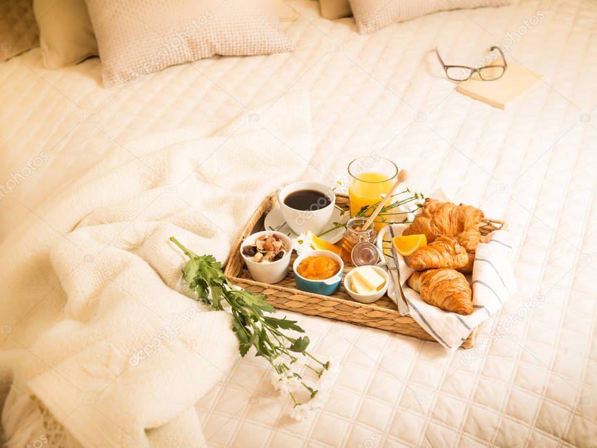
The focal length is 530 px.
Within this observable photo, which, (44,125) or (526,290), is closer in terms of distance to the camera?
(526,290)

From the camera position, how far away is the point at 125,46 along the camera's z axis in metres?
1.85

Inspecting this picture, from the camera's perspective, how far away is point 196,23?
1.89 m

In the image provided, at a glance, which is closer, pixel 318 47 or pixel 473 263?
pixel 473 263

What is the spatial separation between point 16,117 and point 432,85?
1417 millimetres

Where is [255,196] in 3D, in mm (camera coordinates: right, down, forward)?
(-106, -68, 1304)

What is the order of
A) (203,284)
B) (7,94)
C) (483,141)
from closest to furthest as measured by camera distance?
(203,284), (483,141), (7,94)

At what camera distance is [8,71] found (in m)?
2.03

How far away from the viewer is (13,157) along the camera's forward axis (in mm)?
1645

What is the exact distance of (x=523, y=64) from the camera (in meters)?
1.87

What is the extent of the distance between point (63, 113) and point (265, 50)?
75 cm

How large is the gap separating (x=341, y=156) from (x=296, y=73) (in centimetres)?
53

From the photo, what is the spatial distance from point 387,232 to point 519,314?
0.32 meters

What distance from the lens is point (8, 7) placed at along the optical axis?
2113 millimetres

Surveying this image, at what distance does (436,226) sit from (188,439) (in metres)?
0.63

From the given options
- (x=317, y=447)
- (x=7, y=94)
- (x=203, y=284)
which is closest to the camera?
(x=317, y=447)

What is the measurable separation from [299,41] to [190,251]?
4.16ft

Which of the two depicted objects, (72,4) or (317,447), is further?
(72,4)

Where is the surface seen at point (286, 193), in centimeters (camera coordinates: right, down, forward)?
(-3, -7, 127)

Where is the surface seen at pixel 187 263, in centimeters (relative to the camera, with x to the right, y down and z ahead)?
(-22, 8, 107)

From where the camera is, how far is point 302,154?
1500 mm

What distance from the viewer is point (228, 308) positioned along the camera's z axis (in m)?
1.08

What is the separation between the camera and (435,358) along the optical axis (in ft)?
3.28
